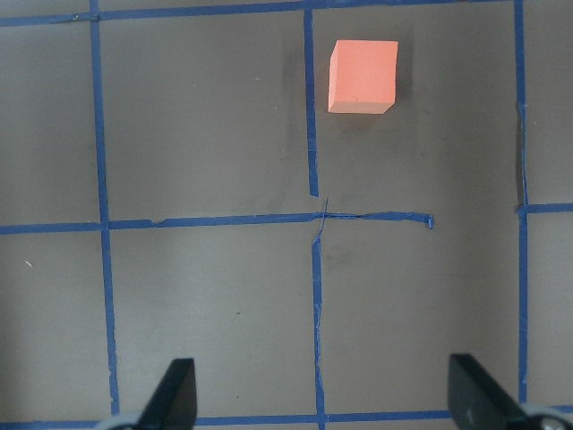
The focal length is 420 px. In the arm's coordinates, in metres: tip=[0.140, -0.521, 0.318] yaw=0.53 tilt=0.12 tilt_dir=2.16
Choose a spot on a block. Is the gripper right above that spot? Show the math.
Block: at (363, 64)
Where the gripper would land: (303, 269)
Error right in the picture ≈ 0.061 m
Error up in the picture ≈ 0.209 m
Picture right, in the arm's axes = (cos(yaw), sin(yaw)) = (cos(0.53), sin(0.53)) = (0.863, 0.506)
Picture up, in the arm's axes = (-sin(yaw), cos(yaw)) = (-0.506, 0.863)
Move = error right × picture right + error up × picture up = 0.061 × (0.863, 0.506) + 0.209 × (-0.506, 0.863) = (-0.053, 0.211) m
New position = tip + move = (0.140, -0.521) + (-0.053, 0.211) = (0.087, -0.310) m
Distance to move = √((-0.053)² + 0.211²) = 0.218 m
Lined up (within 0.02 m)? 0.218 ≥ 0.02, so no
